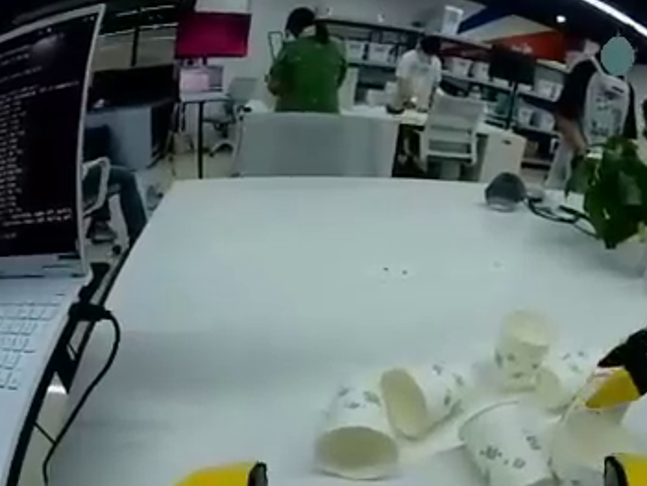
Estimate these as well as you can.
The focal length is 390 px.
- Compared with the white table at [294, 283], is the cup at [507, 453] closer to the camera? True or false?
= True.
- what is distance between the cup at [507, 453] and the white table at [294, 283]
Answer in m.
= 0.426
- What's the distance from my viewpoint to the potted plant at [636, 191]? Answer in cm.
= 62.8
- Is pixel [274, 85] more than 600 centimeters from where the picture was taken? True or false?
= False.
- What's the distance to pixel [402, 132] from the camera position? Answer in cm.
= 315.7
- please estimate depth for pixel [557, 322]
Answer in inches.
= 21.1
